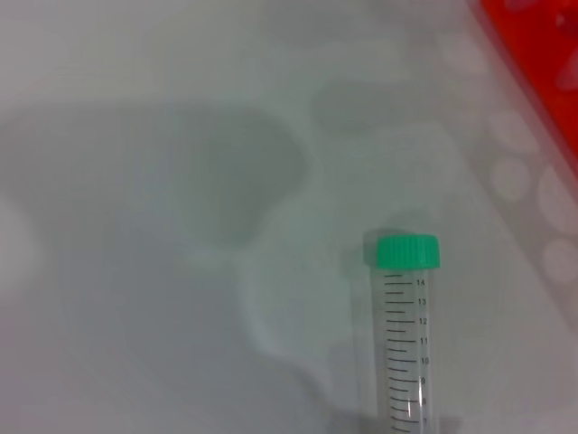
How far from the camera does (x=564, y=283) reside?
0.688ft

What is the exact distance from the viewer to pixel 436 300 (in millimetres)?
199

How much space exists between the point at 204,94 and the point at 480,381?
141 millimetres

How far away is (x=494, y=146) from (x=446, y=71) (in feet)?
0.111

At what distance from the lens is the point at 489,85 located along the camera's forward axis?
0.701 feet

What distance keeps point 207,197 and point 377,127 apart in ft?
0.223

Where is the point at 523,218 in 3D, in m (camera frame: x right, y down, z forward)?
(0.091, 0.000, 0.210)

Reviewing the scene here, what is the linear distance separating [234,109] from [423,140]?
0.071 meters

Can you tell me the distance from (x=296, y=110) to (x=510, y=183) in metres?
0.086

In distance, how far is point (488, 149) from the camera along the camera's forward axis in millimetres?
210

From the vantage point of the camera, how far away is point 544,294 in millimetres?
208

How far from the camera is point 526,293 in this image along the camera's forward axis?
0.676 feet

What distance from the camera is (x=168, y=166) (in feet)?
0.605

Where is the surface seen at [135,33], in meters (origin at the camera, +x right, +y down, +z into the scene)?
(-0.050, -0.064, 0.189)

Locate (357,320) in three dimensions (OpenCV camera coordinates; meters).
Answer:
(0.026, 0.035, 0.190)

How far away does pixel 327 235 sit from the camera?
0.634 feet

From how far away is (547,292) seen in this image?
0.208 meters

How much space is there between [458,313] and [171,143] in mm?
118
